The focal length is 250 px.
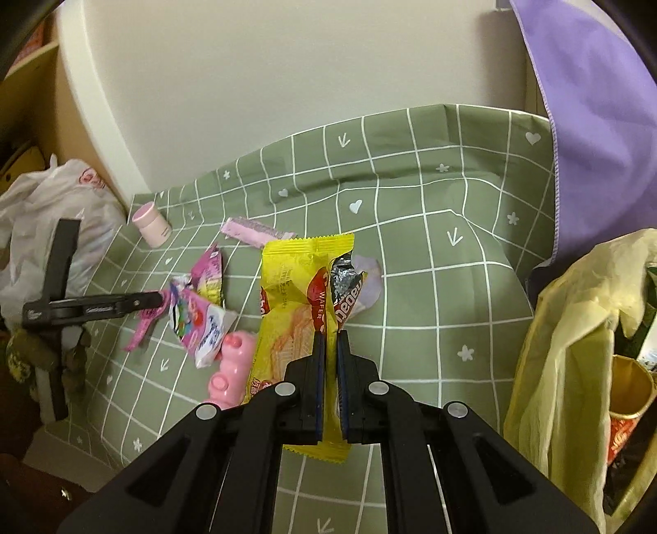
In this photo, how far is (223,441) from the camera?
2.48 inches

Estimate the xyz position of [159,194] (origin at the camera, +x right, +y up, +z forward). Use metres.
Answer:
(-0.328, 0.158, 0.396)

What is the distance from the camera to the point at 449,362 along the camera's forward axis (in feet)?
0.58

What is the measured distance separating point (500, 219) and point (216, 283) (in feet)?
1.01

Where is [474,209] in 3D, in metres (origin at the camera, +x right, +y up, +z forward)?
(0.140, 0.064, 0.209)

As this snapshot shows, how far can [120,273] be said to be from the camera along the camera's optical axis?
337 mm

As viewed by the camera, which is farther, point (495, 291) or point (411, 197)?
point (411, 197)

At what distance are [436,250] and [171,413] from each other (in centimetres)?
28.7

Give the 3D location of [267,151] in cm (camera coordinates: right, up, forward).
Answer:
(-7.7, 15.8, 28.8)

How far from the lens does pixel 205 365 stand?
192 millimetres

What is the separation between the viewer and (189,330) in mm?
208

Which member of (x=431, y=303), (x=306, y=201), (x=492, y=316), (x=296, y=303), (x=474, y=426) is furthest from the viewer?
(x=306, y=201)

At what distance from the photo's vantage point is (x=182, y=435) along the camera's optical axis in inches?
2.10

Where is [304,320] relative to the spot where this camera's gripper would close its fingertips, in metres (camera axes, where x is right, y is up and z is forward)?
(-0.014, 0.013, 0.006)

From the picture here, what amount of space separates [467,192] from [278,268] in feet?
0.62

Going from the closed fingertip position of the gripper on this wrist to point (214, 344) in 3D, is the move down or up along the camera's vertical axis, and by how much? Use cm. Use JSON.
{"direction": "down", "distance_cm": 2.1}

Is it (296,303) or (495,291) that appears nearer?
(296,303)

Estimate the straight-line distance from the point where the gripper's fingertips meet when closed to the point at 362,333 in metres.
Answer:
0.09

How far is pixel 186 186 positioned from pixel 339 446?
1.417 feet

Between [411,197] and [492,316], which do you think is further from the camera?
[411,197]

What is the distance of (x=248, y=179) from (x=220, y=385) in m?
0.26

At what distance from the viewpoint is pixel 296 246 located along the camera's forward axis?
153mm

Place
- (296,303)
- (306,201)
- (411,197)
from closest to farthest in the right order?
(296,303), (411,197), (306,201)

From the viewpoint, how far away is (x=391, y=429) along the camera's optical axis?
2.35 inches

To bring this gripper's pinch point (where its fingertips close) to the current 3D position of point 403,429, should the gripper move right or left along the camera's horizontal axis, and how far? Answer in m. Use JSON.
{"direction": "right", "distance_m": 0.020}

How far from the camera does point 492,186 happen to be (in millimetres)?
209

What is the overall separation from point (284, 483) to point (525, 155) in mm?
338
